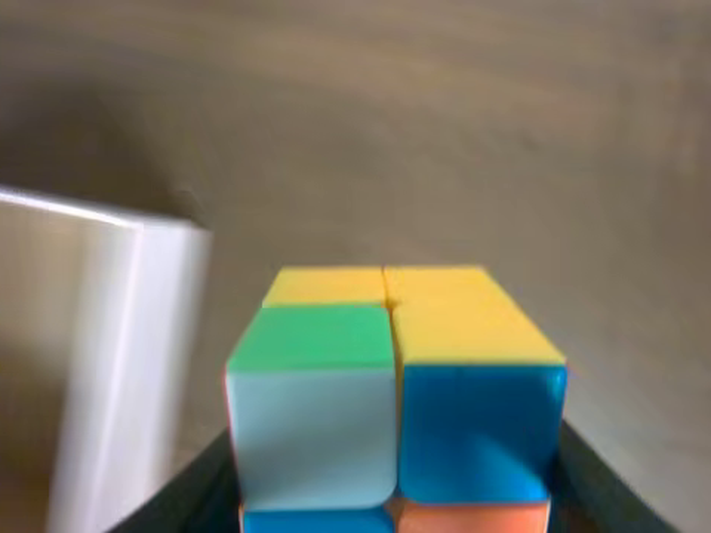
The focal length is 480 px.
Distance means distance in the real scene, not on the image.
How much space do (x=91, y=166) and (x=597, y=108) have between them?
0.328 metres

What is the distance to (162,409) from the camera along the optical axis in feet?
1.023

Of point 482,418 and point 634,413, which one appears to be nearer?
point 482,418

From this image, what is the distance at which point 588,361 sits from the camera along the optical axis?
0.310 m

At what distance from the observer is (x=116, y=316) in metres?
0.314

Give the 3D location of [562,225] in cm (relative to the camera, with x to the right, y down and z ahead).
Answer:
(13.5, -2.7, 30.7)

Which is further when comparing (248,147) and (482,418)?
(248,147)

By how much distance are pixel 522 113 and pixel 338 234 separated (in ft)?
0.466

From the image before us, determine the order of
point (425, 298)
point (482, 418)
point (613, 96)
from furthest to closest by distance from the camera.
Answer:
point (613, 96) → point (425, 298) → point (482, 418)

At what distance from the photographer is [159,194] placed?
0.312 meters

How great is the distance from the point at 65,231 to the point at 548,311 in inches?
12.41

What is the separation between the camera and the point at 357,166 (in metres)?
0.308

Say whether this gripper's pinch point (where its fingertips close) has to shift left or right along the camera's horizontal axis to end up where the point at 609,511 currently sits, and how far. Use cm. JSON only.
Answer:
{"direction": "right", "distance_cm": 2.9}

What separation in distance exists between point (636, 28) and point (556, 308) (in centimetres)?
18.9

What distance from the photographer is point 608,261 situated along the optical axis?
1.008 feet

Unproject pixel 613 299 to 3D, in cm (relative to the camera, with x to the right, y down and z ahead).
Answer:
(17.0, 2.2, 30.8)

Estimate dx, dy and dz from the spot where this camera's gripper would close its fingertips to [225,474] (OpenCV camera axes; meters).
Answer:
(-0.023, -0.003, -0.022)

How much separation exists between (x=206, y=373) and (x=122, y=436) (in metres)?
0.067

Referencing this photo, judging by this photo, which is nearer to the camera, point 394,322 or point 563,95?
point 394,322

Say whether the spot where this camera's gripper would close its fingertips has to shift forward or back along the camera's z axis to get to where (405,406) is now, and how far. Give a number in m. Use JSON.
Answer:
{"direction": "back", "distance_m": 0.027}

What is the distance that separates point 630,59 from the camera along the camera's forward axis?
0.987 ft

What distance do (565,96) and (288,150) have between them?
0.182m

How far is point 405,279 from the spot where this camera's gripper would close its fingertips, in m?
0.035

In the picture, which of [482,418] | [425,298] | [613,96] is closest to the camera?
[482,418]

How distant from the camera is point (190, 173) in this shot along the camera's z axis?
31.1 centimetres

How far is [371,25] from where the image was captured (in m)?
0.304

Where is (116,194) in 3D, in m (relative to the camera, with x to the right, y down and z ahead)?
(-0.153, -0.046, 0.313)
